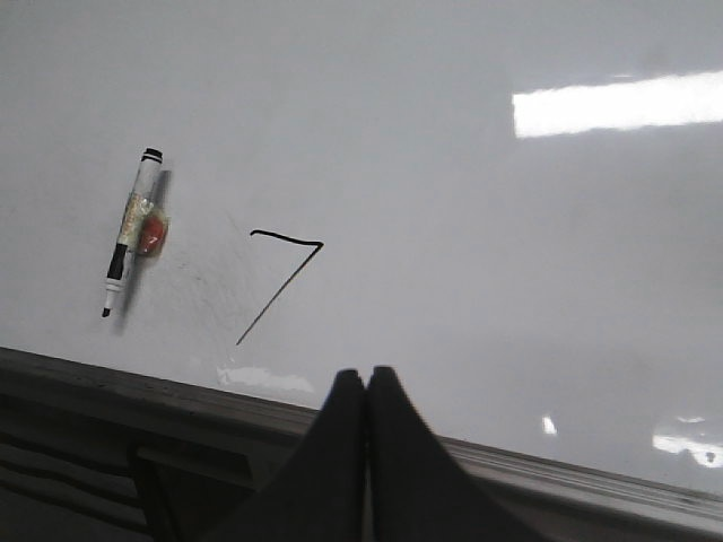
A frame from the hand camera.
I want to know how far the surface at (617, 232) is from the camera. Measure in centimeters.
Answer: 30.9 cm
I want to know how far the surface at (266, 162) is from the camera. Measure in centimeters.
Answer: 42.5 cm
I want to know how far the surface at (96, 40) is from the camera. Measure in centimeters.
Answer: 54.0 cm
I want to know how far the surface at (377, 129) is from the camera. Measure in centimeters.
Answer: 38.9 cm
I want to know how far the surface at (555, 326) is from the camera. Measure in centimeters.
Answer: 31.1 cm
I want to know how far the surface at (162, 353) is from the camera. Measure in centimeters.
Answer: 42.4 cm
